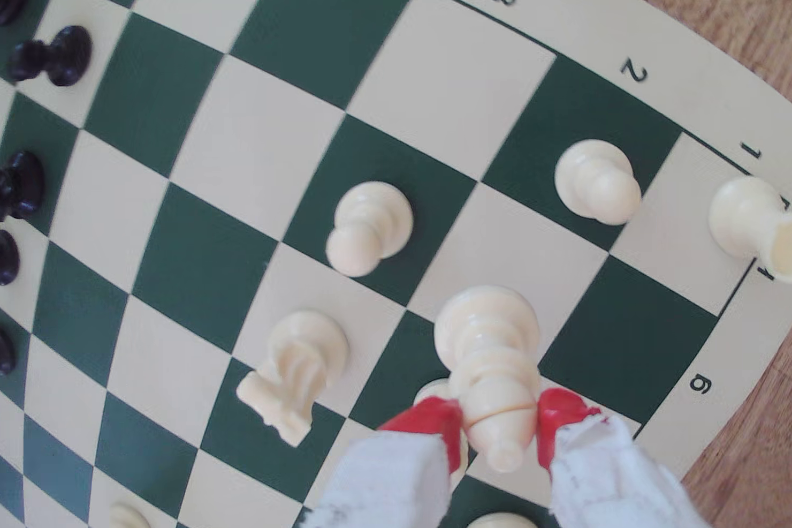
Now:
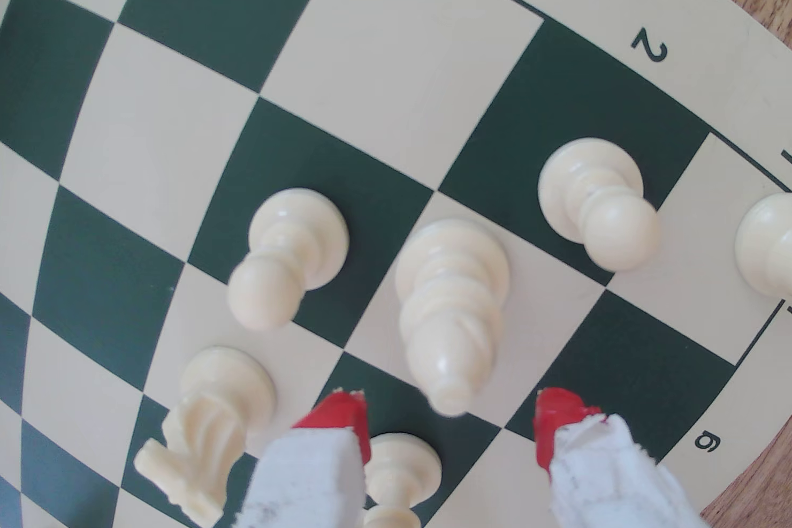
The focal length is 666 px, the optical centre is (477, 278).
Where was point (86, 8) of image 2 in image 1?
[198, 40]
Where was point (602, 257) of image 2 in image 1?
[601, 214]
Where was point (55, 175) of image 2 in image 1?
[166, 174]
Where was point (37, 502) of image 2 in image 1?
[109, 474]
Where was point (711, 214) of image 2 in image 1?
[688, 194]
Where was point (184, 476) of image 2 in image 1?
[280, 399]
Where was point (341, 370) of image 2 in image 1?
[403, 325]
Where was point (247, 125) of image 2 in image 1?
[336, 134]
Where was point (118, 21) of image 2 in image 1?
[229, 53]
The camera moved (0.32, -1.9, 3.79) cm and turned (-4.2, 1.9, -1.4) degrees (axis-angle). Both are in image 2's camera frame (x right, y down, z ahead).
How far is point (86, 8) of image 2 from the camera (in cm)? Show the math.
Match in image 1: (198, 40)
Lens distortion: too large to triangulate
Depth by eye ~ 9.9 cm
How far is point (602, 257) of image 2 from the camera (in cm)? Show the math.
Match in image 1: (601, 214)
Lens distortion: small
Without the rotation = (601, 214) rotated by (4.2, -1.9, 1.4) degrees = (581, 168)
Shift in y = 168 - 257 = -89 px
Pixels from centre = 168 - 278 = -110 px
Depth = (focal length * move down - pixels from centre * move ahead) / shift = (666 * (-1.9) - (-110) * 3.79) / (-89) = (-1265.4 - (-416.9)) / (-89) = -848.5 / (-89) = 9.5 cm
